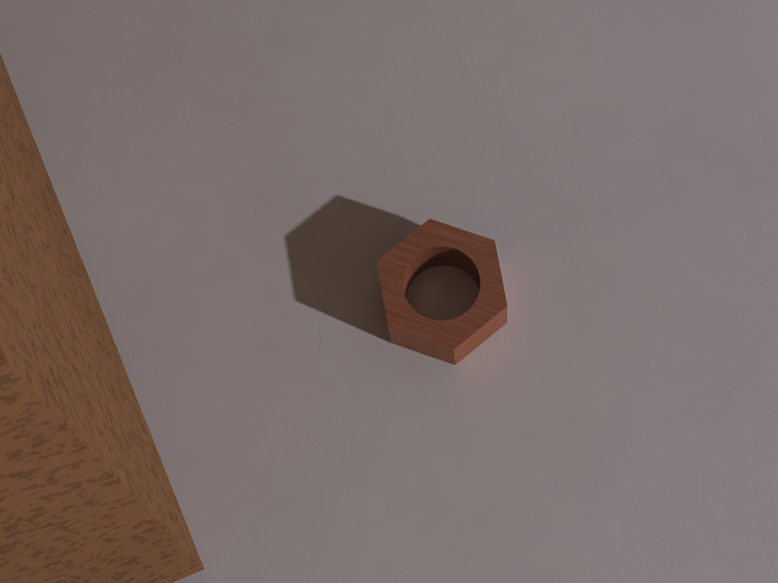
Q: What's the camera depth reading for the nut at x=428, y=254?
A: 538 millimetres
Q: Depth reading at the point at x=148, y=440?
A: 525 millimetres
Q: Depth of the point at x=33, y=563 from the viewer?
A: 446 millimetres
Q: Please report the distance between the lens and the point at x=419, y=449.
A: 535 millimetres
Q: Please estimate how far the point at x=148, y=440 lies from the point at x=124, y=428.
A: 55 millimetres
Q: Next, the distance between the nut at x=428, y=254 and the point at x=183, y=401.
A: 78 millimetres
